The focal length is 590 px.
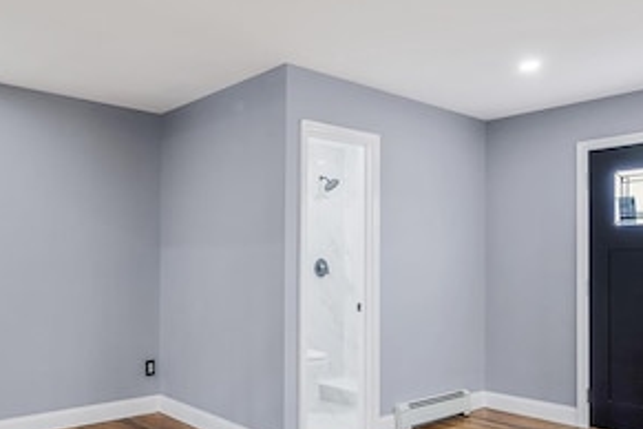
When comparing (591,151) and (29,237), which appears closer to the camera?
(29,237)

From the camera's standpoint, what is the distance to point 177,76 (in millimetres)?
3891

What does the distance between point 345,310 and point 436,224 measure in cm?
114

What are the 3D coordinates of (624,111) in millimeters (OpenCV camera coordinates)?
(2113, -714, 4711)

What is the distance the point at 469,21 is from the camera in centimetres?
325

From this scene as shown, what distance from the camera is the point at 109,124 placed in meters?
4.45

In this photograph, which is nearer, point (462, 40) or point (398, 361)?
point (462, 40)

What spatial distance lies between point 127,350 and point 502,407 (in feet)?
10.3

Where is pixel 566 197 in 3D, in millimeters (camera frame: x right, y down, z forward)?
(1826, -105, 4912)

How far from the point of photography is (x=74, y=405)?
13.3 ft

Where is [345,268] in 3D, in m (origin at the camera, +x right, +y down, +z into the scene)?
(0.18, 0.50, 5.37)

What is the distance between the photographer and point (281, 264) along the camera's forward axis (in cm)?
365

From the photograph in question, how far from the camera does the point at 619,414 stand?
179 inches

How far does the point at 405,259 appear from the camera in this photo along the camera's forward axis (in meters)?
4.58

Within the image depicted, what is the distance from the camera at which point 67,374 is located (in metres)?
4.04

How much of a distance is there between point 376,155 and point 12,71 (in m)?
2.55

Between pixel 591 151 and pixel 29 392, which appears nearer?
pixel 29 392

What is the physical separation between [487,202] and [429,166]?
0.82 m

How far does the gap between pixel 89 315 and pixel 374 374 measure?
2158 mm

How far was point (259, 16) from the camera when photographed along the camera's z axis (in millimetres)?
3026

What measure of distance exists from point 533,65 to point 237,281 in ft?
7.62
